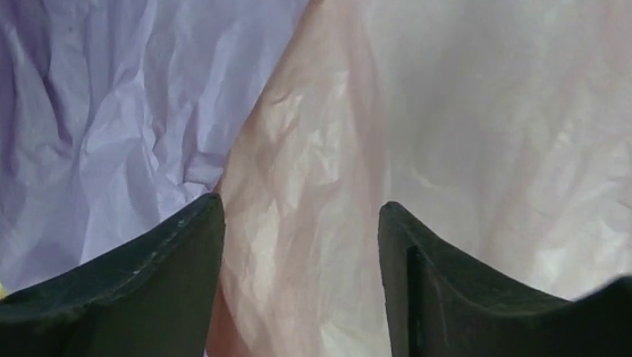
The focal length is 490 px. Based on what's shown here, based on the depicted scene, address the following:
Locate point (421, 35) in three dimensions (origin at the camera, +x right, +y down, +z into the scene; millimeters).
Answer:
(45, -60, 202)

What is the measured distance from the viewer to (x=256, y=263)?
27.5cm

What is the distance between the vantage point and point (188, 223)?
11.7 centimetres

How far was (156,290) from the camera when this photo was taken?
0.304 feet

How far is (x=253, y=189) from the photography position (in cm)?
26.5

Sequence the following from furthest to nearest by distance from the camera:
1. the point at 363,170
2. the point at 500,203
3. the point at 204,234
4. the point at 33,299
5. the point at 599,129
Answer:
the point at 363,170
the point at 500,203
the point at 599,129
the point at 204,234
the point at 33,299

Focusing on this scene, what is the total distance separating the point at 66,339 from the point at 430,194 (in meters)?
0.186

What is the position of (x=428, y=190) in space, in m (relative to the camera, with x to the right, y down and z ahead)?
(0.052, 0.006, 0.227)

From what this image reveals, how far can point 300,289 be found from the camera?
0.267 meters

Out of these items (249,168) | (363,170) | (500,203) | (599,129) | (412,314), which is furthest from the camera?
(249,168)

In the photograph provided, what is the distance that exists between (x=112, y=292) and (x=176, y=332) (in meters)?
0.033

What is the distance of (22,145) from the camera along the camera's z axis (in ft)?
0.891

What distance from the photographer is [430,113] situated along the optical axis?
0.214 metres

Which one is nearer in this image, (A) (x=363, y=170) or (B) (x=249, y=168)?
(A) (x=363, y=170)

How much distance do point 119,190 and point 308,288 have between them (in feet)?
0.360

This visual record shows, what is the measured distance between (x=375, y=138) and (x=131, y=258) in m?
0.158

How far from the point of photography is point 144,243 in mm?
104

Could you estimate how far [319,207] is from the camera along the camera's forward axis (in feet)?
0.830

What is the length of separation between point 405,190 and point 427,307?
0.152 m

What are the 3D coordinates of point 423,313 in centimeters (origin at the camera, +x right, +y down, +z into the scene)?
(1.9, 2.3, 8.5)

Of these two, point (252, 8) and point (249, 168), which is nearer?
point (252, 8)

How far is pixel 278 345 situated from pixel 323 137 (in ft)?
0.396

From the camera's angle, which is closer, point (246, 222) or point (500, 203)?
point (500, 203)
